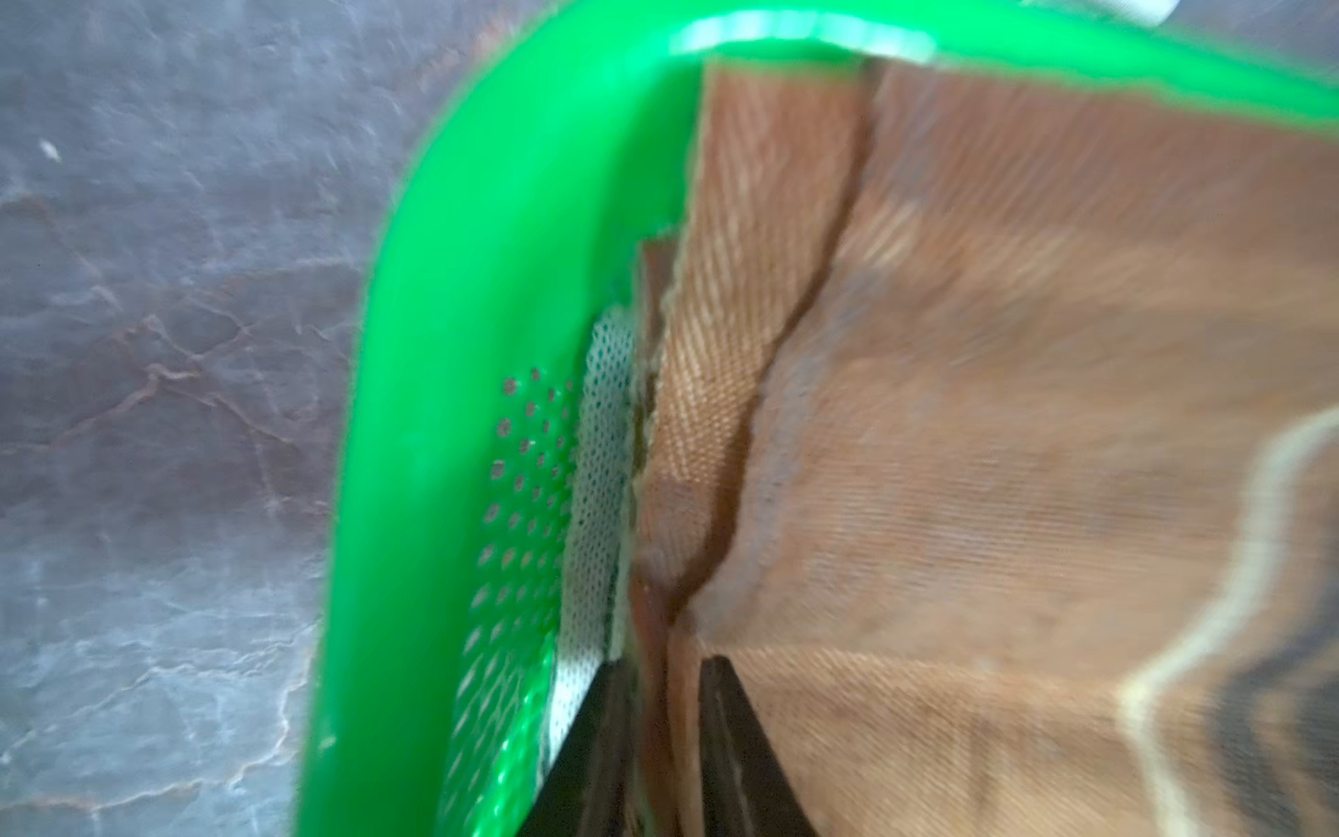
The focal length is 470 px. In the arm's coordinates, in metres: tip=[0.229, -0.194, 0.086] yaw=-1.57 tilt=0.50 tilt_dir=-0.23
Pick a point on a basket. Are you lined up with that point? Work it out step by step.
Basket: at (439, 702)
Where the gripper would land: (666, 679)
Offset right in the image ≈ -0.040 m
Offset up in the image ≈ 0.005 m (as if seen from straight overhead; perspective puts the point's pixel below the landing spot)
Image right, in the arm's axes = (cos(yaw), sin(yaw)) = (cos(-1.57), sin(-1.57)) = (0.001, -1.000)
Image up, in the arm's axes = (-sin(yaw), cos(yaw)) = (1.000, 0.001)
Move = offset right × image right + offset up × image up = -0.040 × (0.001, -1.000) + 0.005 × (1.000, 0.001) = (0.005, 0.040) m
Target = tip + move = (0.229, -0.194) + (0.005, 0.040) = (0.234, -0.154) m
Distance to move = √(0.005² + 0.040²) = 0.040 m
Lined up (within 0.02 m)? 0.040 ≥ 0.02, so no
